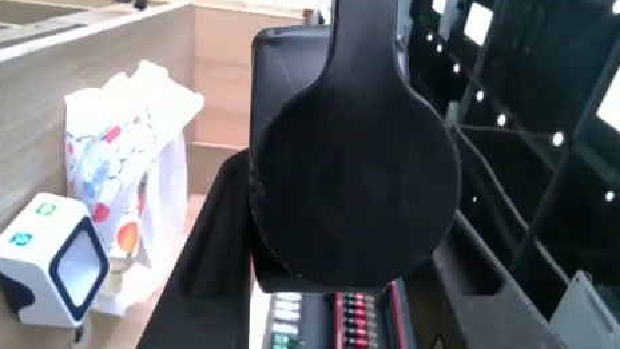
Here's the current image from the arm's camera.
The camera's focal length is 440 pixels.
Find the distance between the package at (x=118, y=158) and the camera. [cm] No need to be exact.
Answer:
It's about 49 cm away.
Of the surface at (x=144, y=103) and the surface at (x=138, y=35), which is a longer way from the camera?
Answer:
The surface at (x=138, y=35) lies farther out.
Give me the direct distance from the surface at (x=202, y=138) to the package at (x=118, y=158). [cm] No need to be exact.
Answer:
59 cm
